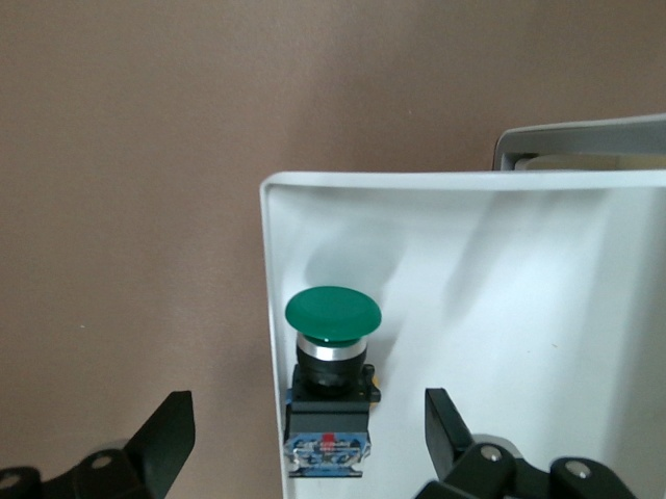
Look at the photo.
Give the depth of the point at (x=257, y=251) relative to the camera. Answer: 25.9 cm.
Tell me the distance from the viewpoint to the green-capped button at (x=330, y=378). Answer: 15.6 cm.
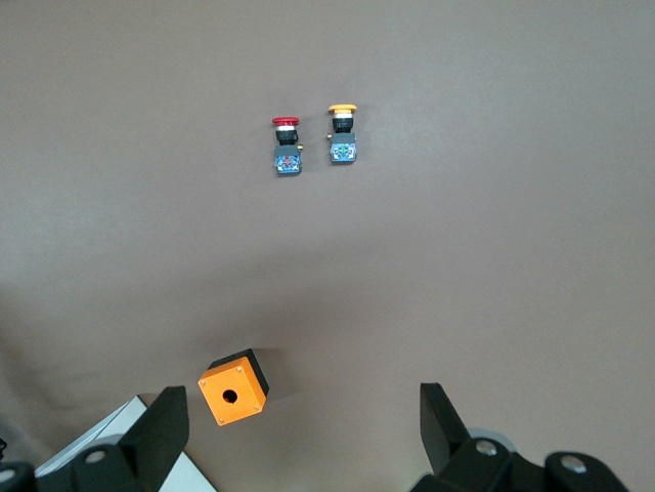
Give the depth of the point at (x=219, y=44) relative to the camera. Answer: 55.6 cm.
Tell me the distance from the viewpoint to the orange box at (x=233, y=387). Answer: 57.3 cm.
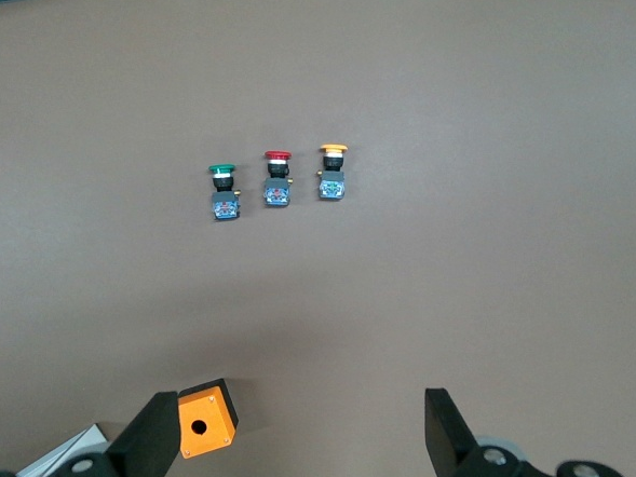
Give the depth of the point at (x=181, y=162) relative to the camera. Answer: 62.5 cm.
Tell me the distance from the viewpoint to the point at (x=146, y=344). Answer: 64.1 cm.
